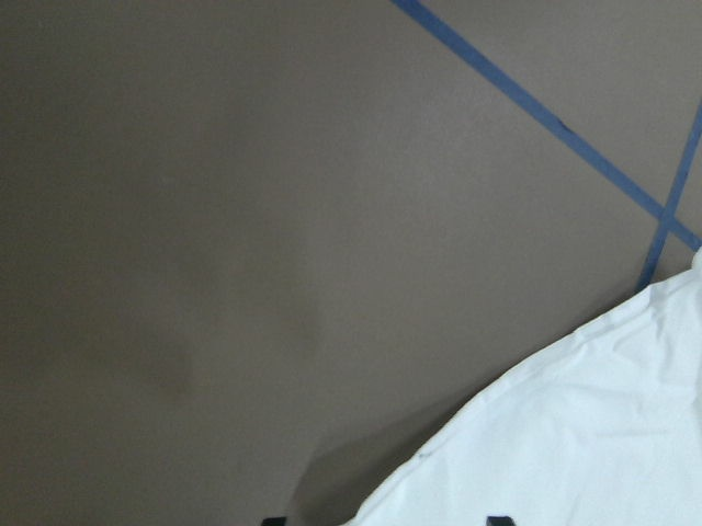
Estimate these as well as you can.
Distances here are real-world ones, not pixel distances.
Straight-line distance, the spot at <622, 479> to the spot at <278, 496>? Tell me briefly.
Close to 203 mm.
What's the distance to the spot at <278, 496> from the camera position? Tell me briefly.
215 mm from the camera.
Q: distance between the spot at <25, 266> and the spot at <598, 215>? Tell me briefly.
That's roughly 280 mm.
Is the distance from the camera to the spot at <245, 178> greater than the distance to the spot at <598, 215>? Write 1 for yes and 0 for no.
0
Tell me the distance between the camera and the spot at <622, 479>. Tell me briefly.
About 291 mm.
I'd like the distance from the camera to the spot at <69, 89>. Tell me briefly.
About 188 mm from the camera.
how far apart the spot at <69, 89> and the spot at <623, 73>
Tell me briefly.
Around 293 mm, point to point.
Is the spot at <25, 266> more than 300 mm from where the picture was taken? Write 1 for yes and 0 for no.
0
